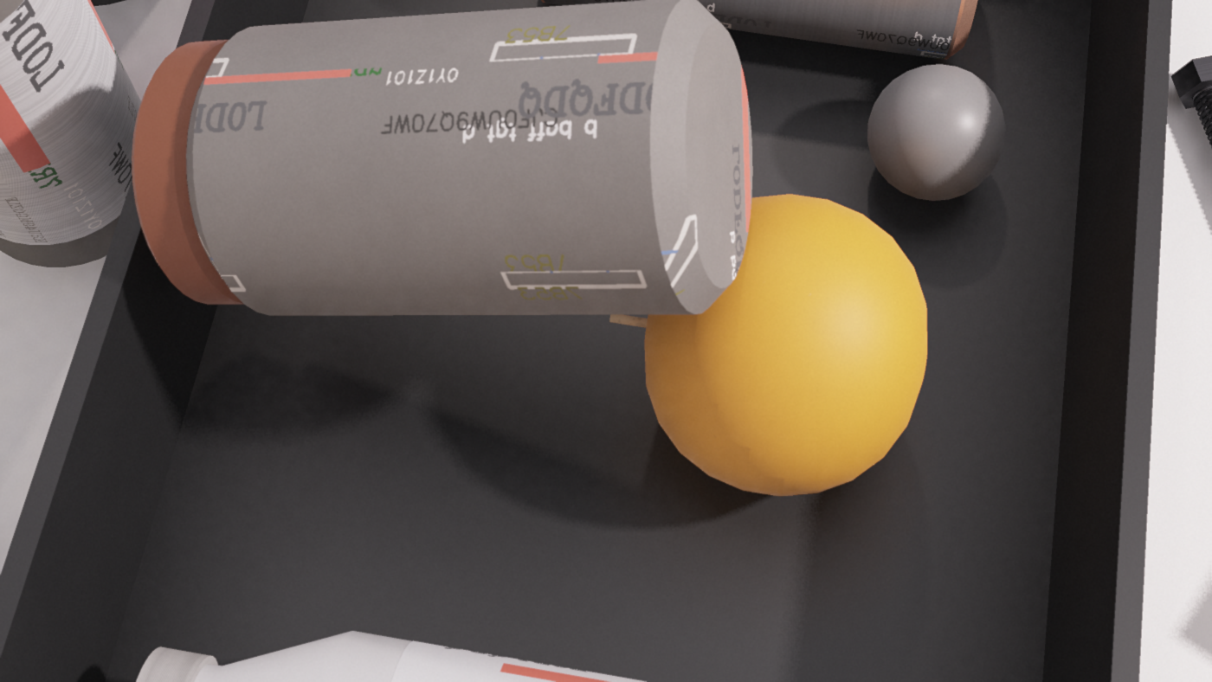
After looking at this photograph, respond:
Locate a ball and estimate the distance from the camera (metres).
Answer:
(936,132), 0.469 metres

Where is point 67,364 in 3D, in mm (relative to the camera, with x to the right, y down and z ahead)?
(-158, 7, 486)

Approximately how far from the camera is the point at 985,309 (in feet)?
1.596

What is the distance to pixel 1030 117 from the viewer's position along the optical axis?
0.513 metres

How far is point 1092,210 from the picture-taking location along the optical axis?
0.474 m

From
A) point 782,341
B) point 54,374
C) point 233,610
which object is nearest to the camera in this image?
point 782,341

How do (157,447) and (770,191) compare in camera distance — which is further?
(770,191)

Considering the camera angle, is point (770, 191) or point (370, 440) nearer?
point (370, 440)

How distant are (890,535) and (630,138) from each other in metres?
0.163

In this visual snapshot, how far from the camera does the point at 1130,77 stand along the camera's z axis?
0.452 metres

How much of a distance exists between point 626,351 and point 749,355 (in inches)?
3.36

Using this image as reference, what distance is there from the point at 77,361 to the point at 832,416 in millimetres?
185

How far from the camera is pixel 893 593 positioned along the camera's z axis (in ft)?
1.485

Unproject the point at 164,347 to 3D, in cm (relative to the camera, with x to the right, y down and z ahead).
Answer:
(-12.0, 0.2, 45.1)

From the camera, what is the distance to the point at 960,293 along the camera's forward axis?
1.603 ft

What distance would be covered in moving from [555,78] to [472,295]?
5.6 centimetres

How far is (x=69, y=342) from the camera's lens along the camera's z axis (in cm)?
48.9

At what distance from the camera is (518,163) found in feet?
1.179
